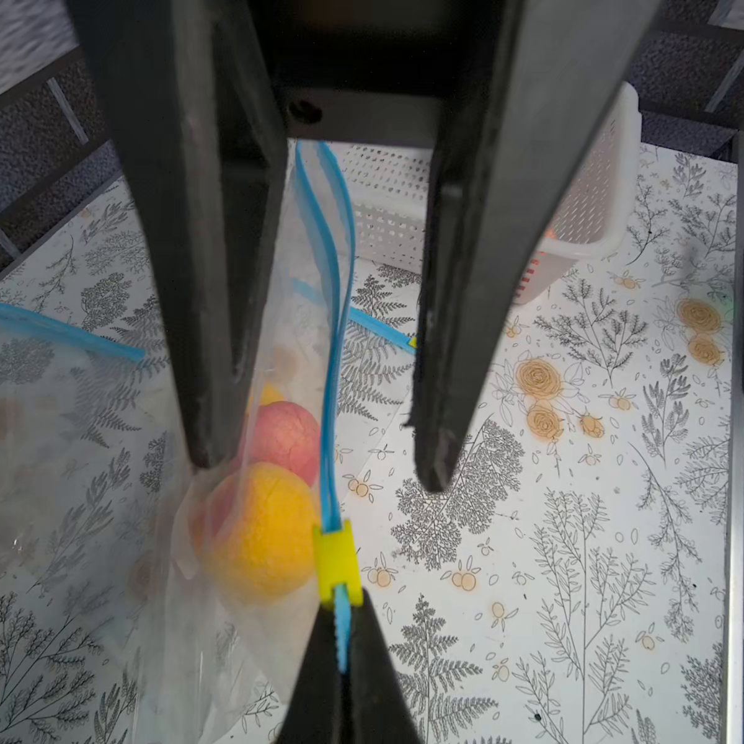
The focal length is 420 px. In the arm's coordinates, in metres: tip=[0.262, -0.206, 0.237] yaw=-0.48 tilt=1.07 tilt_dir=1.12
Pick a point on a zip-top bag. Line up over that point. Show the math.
Zip-top bag: pixel (227, 643)
Going straight down, the gripper lands at: (362, 652)
Gap right in the image ≈ -0.090 m
Gap up in the image ≈ 0.005 m
Image right, in the arm's axes = (cos(yaw), sin(yaw)) = (cos(-0.48), sin(-0.48)) = (0.887, -0.462)
Image up, in the arm's axes = (-sin(yaw), cos(yaw)) = (0.462, 0.887)
Move = gap right * image right + gap up * image up = -0.090 * (0.887, -0.462) + 0.005 * (0.462, 0.887) = (-0.078, 0.046) m
Goal = tip + move = (0.262, -0.206) + (-0.078, 0.046) = (0.184, -0.160) m
Distance to move = sqrt((-0.078)^2 + 0.046^2) = 0.091 m
Already lined up (within 0.02 m)? 0.091 >= 0.02, so no
